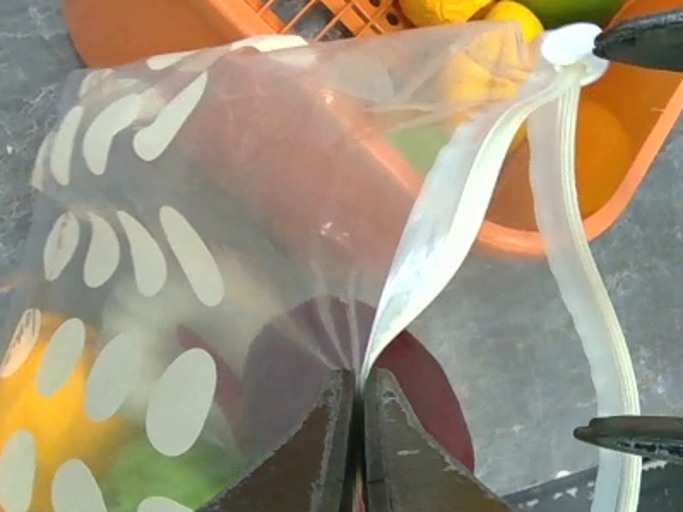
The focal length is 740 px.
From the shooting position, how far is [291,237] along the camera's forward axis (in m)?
0.164

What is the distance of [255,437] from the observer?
0.528 feet

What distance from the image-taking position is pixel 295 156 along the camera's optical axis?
0.553 ft

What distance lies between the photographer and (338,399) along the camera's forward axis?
0.122 metres

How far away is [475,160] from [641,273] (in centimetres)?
44.1

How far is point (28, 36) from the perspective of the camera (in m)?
0.384

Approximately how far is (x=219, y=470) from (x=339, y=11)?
339 millimetres

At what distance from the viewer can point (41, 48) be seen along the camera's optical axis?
1.264 feet

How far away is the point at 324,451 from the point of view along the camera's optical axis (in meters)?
0.099

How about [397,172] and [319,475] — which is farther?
[397,172]

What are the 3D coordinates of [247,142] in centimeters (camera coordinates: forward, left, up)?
(18.0, 2.2, 2.7)

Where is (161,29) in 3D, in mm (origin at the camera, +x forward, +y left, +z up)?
(294, 69, 87)

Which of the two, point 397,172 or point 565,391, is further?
point 565,391

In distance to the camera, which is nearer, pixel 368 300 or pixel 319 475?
pixel 319 475

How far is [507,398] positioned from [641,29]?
33.3cm

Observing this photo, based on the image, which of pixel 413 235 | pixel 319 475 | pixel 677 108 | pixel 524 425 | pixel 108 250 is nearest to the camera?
pixel 319 475

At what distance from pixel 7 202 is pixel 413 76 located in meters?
0.264

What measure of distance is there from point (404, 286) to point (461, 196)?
0.78 inches

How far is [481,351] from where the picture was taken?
1.500 ft

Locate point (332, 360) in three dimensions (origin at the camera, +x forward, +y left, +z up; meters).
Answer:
(0.144, 0.002, -0.020)

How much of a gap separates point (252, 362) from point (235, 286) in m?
0.020

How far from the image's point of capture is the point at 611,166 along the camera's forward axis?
0.321 m

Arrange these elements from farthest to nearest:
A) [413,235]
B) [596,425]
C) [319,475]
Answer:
[596,425]
[413,235]
[319,475]
